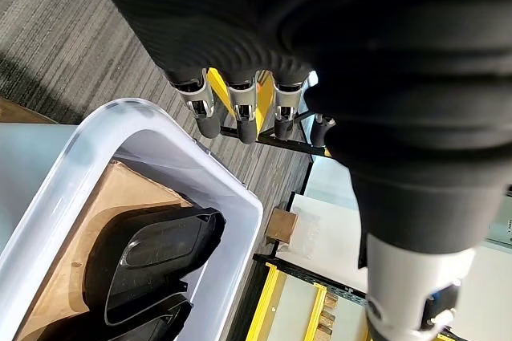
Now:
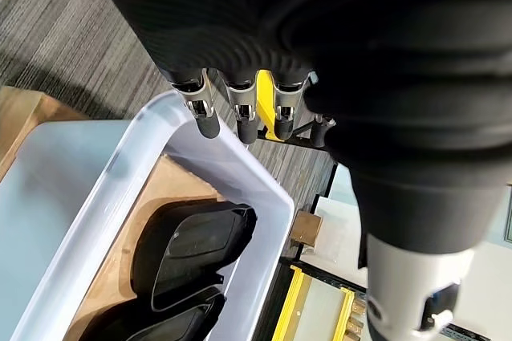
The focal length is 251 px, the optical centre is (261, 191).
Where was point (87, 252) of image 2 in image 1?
[22, 274]
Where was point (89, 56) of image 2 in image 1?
[44, 49]
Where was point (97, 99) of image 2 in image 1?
[54, 94]
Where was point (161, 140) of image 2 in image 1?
[107, 151]
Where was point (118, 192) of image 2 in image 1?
[56, 209]
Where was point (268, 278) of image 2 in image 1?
[235, 283]
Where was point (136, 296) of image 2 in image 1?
[89, 309]
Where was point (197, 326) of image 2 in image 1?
[162, 334]
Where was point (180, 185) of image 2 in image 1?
[137, 193]
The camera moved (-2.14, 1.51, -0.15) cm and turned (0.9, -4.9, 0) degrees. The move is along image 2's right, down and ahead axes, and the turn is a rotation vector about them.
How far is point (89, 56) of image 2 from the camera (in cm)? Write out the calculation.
Same point in image 1: (44, 49)
Lens distortion: small
Without the rotation = (44, 49) rotated by (-0.9, 4.9, 0) degrees = (81, 63)
Shift in x = 81 − 89 = -8 px, too small to triangulate
Estimated depth ≈ 61.9 cm
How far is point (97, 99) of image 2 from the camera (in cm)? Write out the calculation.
Same point in image 1: (54, 94)
Lens distortion: small
Without the rotation = (54, 94) rotated by (-0.9, 4.9, 0) degrees = (89, 104)
Shift in x = 89 − 97 = -8 px, too small to triangulate
Estimated depth ≈ 64.8 cm
